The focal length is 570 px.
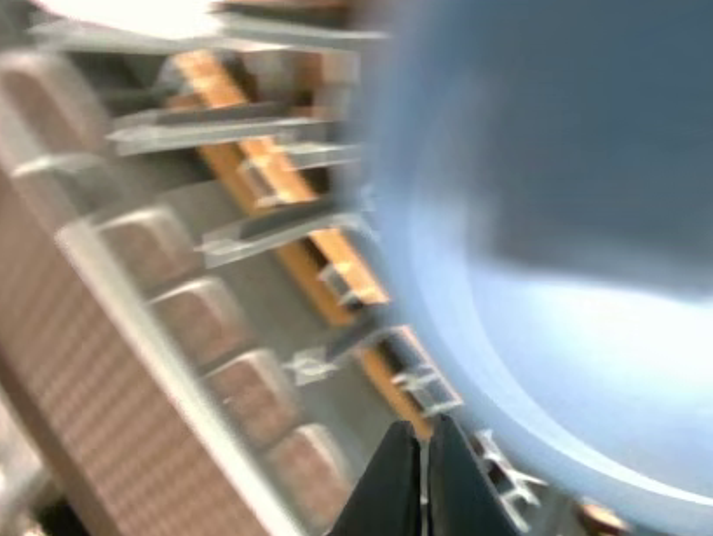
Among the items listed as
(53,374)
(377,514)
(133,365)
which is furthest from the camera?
(53,374)

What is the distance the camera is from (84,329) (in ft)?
1.478

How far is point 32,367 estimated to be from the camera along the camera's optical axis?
19.97 inches

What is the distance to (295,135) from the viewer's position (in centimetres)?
27.9

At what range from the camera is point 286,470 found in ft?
0.748

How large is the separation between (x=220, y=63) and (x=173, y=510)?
33.4 cm

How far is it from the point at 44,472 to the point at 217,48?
1.392 feet

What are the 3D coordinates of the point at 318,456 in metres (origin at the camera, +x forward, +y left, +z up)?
(0.233, 0.015, -0.076)

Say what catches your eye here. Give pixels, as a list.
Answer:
- large blue plate [679,208]

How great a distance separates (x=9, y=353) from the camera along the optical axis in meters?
0.522

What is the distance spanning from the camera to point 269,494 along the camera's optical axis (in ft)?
0.731

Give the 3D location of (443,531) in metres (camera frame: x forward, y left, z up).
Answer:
(0.062, -0.010, -0.029)

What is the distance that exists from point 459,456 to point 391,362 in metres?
0.215

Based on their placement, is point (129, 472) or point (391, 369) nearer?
point (391, 369)

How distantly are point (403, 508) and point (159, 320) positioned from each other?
19.3 centimetres

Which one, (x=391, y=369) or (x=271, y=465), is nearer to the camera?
(x=271, y=465)

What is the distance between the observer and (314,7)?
0.819 feet

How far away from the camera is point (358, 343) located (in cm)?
28.4
